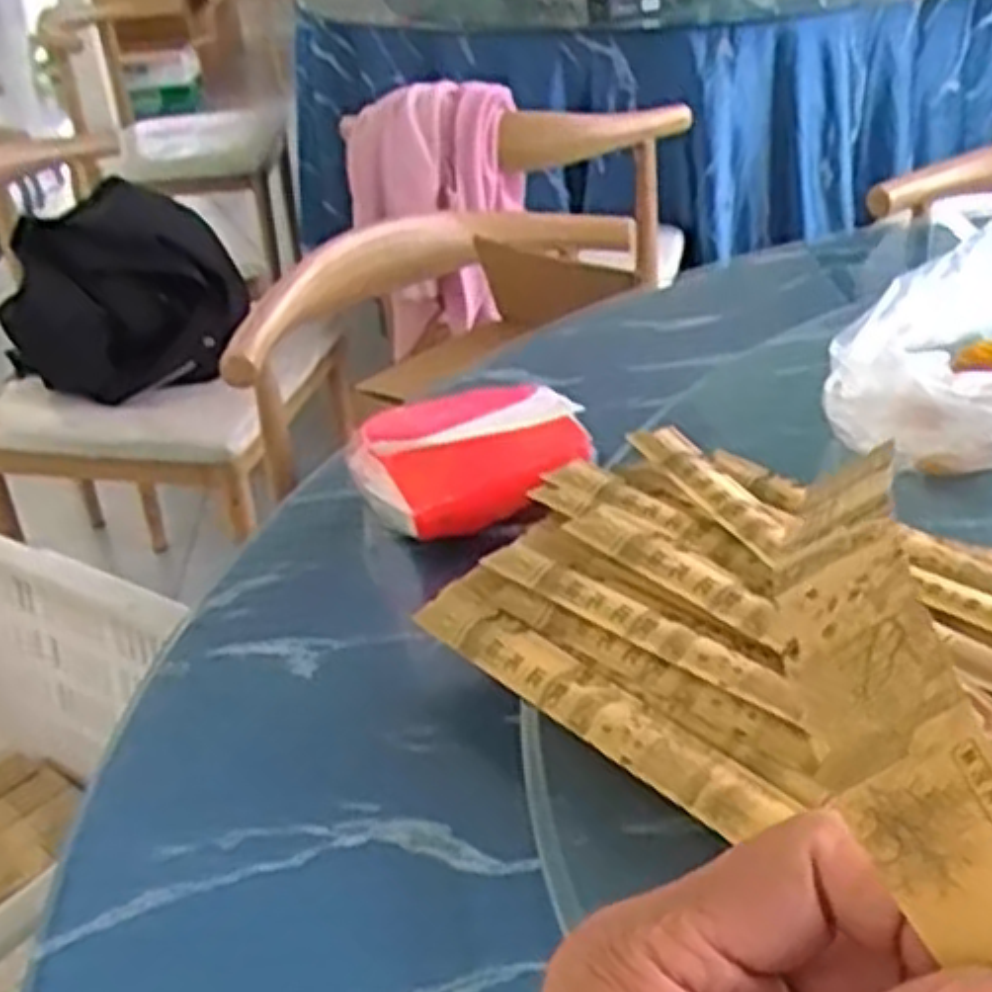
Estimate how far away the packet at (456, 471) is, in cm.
68.9
